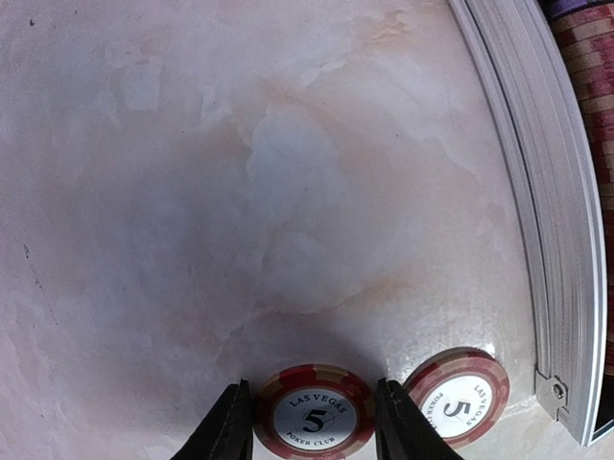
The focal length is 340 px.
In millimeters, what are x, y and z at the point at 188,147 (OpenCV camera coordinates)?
(-33, -23, 87)

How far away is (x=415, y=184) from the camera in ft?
0.286

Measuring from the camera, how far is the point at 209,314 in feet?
0.303

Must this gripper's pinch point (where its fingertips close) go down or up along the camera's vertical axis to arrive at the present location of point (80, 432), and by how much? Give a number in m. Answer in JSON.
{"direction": "down", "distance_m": 0.033}

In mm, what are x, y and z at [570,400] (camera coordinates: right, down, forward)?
(79, 51, 71)

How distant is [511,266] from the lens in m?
0.090

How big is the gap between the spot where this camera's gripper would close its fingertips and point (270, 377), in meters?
0.014

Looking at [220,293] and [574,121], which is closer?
[574,121]

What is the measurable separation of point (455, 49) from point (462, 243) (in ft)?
0.186

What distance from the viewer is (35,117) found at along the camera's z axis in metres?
0.085

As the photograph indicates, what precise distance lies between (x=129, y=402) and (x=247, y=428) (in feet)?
0.157

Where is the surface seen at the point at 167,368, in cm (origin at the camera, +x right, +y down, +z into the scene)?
(-4.4, 4.4, 9.5)

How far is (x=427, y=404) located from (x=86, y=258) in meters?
0.117

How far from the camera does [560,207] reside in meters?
0.066

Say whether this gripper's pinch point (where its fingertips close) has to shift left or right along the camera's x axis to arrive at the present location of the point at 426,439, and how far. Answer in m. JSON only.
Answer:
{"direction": "right", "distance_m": 0.024}

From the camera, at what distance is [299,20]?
0.082 metres

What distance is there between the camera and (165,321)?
0.093 metres

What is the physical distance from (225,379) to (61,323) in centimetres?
6.2

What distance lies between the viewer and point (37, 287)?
9.2 cm

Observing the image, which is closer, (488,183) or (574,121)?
(574,121)

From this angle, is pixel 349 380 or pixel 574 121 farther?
pixel 349 380

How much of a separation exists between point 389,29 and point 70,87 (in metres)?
0.100

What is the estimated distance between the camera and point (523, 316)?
92mm

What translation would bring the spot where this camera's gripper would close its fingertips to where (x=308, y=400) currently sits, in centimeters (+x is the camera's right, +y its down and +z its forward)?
(-0.1, 0.0, -0.1)
